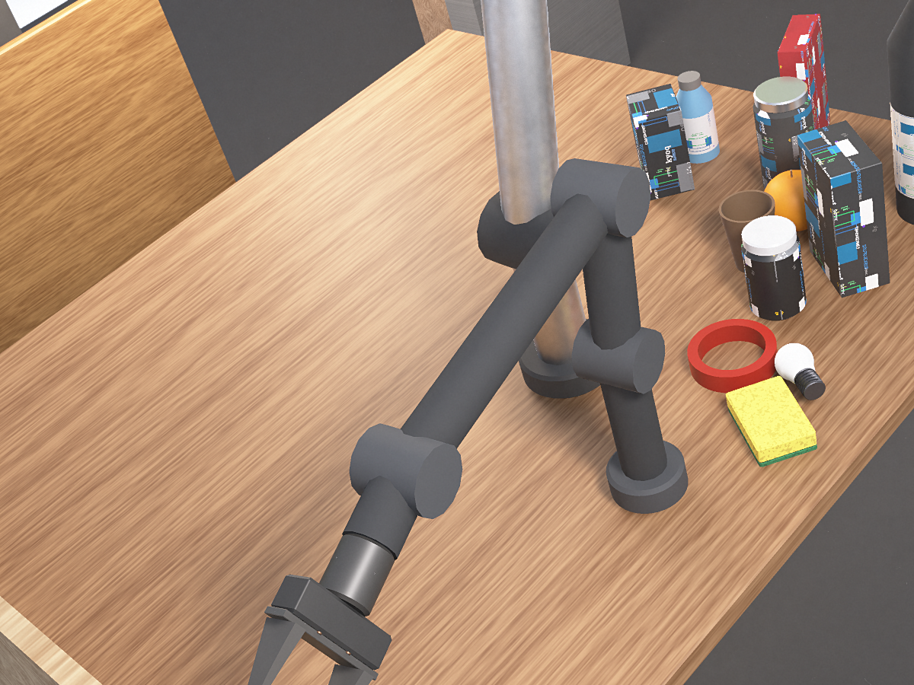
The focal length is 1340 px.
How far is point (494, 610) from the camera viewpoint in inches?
52.91

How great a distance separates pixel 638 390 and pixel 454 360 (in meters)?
0.238

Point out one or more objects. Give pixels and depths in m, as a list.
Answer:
- bulb (800, 370): 1.447 m
- jar (781, 123): 1.664 m

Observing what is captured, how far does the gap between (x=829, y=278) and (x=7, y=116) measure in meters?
1.844

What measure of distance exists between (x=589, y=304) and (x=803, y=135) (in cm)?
43.8

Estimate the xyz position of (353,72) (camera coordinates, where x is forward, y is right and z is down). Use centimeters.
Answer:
(446.2, -34.4, -89.9)

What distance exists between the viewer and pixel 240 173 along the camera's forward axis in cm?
413.1

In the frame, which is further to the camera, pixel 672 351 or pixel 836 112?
pixel 836 112

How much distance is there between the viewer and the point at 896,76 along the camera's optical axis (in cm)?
152.1

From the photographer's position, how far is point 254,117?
14.424 ft

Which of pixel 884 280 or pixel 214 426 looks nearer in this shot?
pixel 884 280

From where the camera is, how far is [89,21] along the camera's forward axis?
2.834 meters

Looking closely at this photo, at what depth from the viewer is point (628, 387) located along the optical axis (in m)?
1.278

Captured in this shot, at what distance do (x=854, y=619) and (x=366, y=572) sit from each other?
1.555 meters

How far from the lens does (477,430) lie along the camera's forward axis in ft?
5.095

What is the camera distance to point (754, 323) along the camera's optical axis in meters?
1.537

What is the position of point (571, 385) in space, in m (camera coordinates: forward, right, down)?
(1.538, 0.132, 0.049)

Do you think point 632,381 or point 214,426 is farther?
point 214,426
